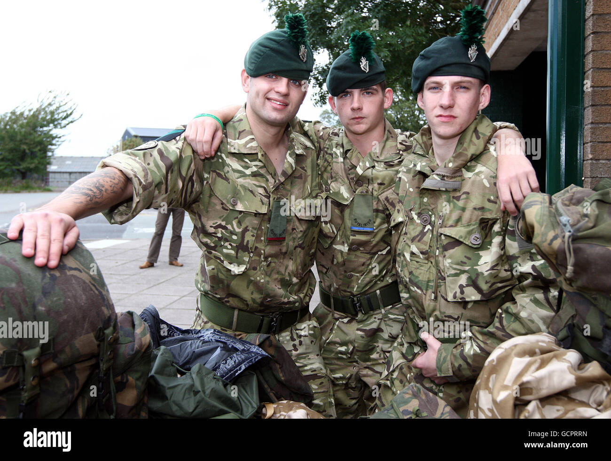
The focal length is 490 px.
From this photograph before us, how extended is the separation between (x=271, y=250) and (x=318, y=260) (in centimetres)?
44

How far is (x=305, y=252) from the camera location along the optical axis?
2639mm

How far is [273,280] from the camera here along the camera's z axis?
246 cm

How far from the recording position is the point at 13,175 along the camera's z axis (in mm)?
41312

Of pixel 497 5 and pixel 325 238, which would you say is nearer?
pixel 325 238

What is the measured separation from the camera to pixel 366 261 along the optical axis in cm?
269

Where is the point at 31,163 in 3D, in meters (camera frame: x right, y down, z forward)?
(-23.09, -5.62, 40.84)

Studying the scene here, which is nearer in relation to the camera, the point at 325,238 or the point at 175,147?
the point at 175,147

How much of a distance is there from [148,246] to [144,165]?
8.69 m

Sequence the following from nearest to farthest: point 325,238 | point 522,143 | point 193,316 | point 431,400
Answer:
point 431,400
point 522,143
point 325,238
point 193,316

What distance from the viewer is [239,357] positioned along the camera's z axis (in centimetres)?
179

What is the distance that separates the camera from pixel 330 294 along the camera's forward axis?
2818 mm

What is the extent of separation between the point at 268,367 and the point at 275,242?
0.75 meters

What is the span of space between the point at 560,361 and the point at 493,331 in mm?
582

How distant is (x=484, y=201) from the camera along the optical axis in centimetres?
213

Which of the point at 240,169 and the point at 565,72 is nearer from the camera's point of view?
the point at 240,169

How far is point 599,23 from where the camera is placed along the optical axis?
2955 mm

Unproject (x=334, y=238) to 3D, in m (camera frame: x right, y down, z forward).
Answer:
(0.16, 0.05, 2.75)

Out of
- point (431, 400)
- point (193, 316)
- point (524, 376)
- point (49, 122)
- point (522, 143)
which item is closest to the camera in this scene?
point (524, 376)

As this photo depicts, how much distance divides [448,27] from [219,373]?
309 inches

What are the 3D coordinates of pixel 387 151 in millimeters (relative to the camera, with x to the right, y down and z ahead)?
(474, -456, 2801)

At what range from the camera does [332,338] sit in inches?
108

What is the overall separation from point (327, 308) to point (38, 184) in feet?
144
